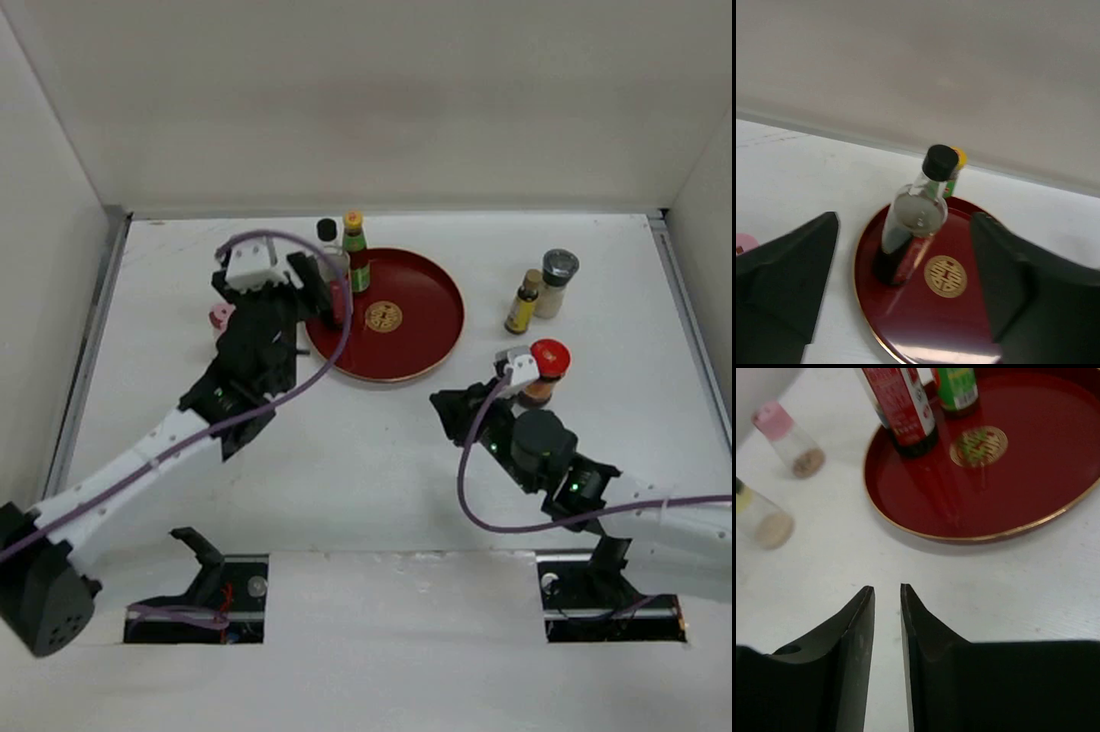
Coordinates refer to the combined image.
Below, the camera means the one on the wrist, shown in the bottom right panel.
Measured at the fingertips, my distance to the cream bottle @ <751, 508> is 30.4 cm.
